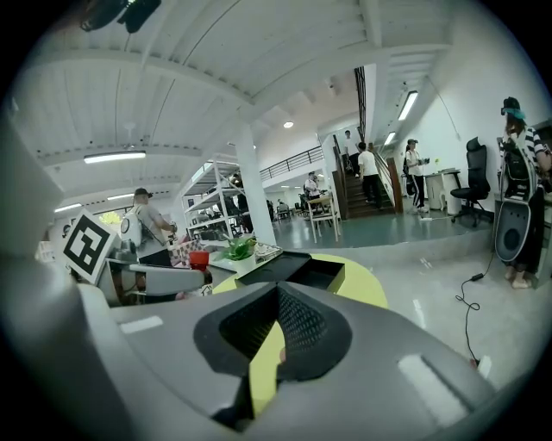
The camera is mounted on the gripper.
distance from camera to the point at (286, 144) (metres) = 7.00
farther from lens, the point at (158, 200) or the point at (193, 277) = point at (158, 200)
the point at (235, 256) ↔ the point at (158, 200) distance (metres) = 6.30
the point at (362, 192) behind the point at (235, 256) (depth) (metres) = 2.91
